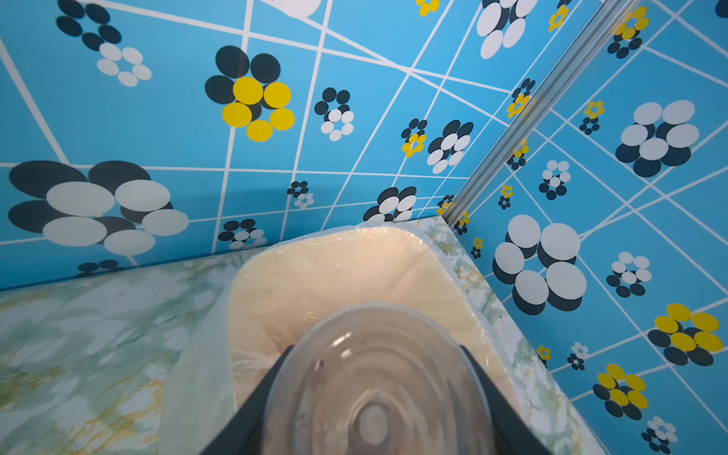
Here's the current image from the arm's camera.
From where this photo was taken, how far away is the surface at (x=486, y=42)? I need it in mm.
about 399 mm
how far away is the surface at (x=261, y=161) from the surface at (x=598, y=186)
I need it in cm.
about 62.4 cm
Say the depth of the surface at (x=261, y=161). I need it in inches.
about 15.9 in
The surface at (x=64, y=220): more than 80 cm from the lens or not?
no
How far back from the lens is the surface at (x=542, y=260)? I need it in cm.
about 61.8 cm
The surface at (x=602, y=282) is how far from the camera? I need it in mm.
about 527 mm
